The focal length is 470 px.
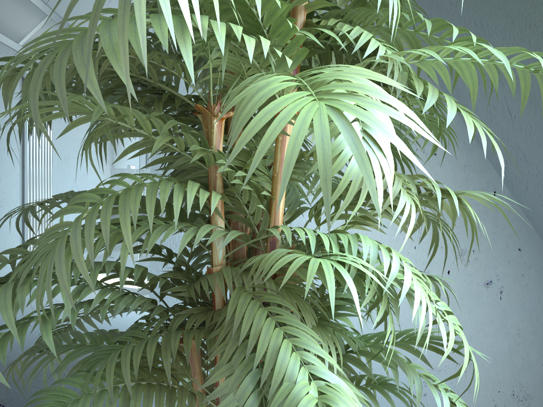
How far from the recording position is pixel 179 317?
0.75 m

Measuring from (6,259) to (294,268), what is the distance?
44 cm

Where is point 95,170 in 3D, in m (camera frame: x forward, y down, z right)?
(0.70, -0.05, -0.26)

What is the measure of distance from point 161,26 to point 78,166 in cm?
154

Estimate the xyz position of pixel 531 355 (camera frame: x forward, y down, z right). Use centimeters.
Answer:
(196, 63, 108)

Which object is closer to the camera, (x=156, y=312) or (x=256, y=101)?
(x=256, y=101)

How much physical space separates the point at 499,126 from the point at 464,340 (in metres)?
1.23

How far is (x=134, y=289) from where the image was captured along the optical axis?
187 centimetres

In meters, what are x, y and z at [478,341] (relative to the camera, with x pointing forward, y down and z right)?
(1.94, 0.57, 0.85)

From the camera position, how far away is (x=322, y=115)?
33 cm

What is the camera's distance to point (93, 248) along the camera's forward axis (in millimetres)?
571

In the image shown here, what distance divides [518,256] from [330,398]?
66.5 inches

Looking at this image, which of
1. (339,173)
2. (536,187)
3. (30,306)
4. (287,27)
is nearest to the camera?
(287,27)

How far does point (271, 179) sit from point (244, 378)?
358mm

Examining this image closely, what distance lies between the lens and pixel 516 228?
193 centimetres

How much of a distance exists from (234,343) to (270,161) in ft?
1.14

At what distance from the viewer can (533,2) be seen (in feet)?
3.91

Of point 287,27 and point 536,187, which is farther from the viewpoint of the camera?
point 536,187

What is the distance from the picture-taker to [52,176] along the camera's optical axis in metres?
1.83

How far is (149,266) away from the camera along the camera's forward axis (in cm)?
187

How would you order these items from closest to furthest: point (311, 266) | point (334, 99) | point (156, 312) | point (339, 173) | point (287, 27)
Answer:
point (334, 99) < point (311, 266) < point (287, 27) < point (156, 312) < point (339, 173)

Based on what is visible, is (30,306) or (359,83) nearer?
(359,83)

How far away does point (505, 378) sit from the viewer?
196cm
